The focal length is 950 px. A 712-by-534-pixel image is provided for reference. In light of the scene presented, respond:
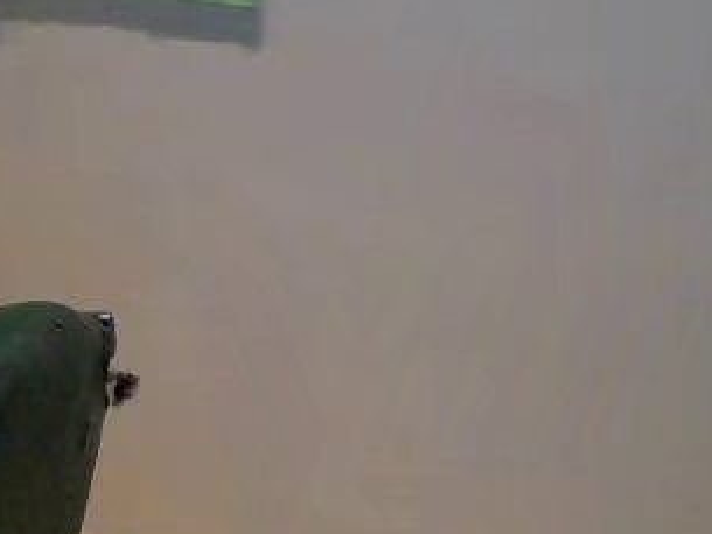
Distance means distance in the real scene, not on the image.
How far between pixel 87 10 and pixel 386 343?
10.16 inches

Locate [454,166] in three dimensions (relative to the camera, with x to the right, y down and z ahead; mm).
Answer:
(49, -51, 477)

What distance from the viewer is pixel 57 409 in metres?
0.082

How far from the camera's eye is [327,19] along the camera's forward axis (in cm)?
46.4

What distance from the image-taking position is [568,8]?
0.409 meters

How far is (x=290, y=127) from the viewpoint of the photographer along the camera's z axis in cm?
50.9

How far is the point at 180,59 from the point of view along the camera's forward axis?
0.519 metres

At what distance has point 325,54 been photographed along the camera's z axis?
47.5cm

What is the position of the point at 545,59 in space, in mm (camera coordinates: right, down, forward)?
(86, -95, 426)

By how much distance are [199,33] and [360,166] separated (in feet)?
0.369

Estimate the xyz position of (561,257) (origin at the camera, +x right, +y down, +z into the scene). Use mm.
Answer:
(103, -5, 476)

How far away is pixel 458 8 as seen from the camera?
1.413 feet

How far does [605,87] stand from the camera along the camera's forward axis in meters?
0.420

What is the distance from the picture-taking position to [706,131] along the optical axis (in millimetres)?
410
